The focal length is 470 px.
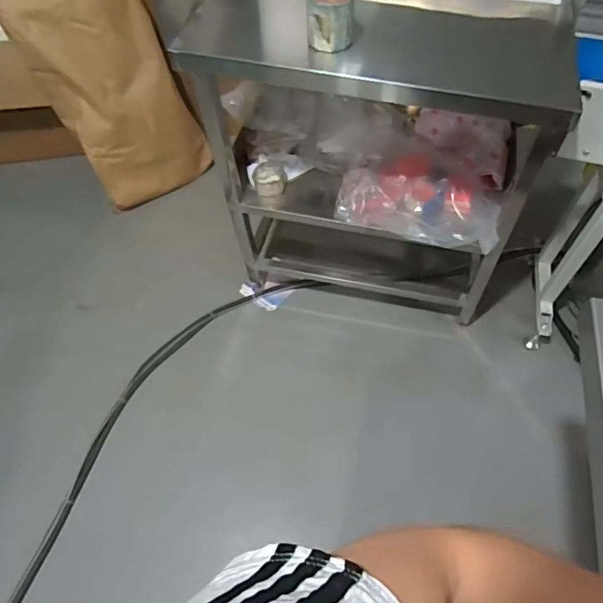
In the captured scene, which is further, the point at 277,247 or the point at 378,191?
the point at 277,247

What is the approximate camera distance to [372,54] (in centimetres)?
238.4

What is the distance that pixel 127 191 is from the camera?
6.187 feet

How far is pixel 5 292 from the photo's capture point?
5.310 feet

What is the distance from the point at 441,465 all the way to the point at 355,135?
102.3cm

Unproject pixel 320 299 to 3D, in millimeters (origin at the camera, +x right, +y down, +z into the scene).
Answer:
(70, -8, 1597)

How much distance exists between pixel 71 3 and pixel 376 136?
39.72 inches

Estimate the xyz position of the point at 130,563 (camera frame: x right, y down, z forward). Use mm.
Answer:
(-450, 702, 1342)

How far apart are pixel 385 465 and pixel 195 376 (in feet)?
2.14

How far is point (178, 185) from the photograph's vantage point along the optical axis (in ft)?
6.28

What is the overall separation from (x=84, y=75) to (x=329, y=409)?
1.34 meters

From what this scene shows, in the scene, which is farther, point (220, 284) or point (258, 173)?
point (220, 284)

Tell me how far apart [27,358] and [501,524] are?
148.3cm

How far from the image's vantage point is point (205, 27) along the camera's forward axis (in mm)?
1068

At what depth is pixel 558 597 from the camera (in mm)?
342

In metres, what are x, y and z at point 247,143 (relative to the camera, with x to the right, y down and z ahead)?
(-0.148, -0.450, 1.364)

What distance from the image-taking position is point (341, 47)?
93.7 cm

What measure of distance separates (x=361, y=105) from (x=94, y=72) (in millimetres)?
919

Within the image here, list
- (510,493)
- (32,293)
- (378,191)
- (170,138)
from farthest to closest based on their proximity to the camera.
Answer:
(170,138) > (32,293) > (510,493) > (378,191)

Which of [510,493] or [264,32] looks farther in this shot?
[510,493]

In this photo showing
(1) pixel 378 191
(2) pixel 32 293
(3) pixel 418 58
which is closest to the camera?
(1) pixel 378 191

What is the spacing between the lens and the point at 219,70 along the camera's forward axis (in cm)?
129.4

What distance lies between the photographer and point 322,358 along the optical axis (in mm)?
1551
